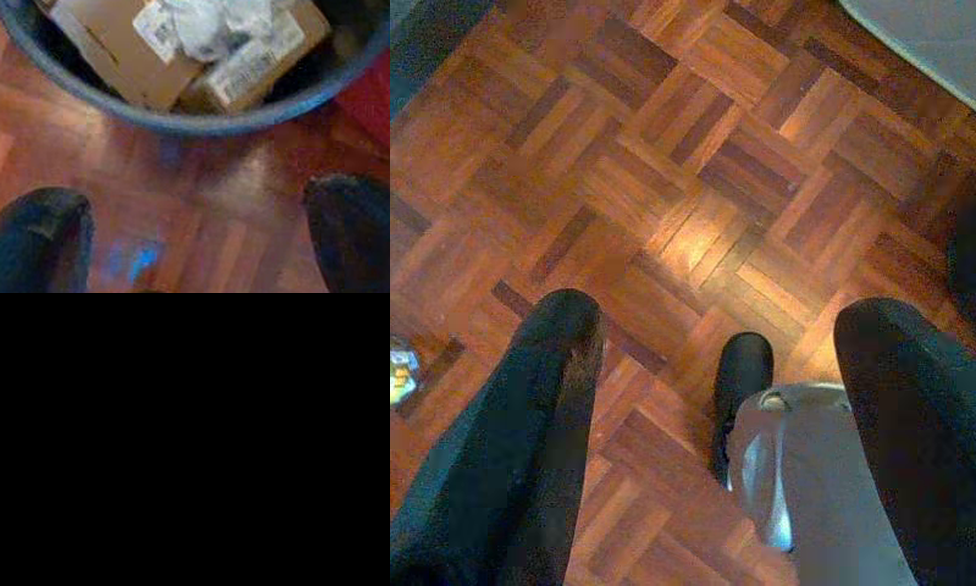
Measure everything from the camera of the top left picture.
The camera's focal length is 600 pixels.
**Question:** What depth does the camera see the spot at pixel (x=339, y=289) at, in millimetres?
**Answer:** About 93 millimetres.

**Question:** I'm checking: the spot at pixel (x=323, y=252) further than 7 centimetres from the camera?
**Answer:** yes

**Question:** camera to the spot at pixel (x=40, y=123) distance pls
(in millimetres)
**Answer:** Somewhere near 648 millimetres.

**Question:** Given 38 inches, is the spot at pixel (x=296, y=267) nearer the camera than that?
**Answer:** yes

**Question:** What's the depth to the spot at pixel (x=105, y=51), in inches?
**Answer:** The depth is 19.9 inches.

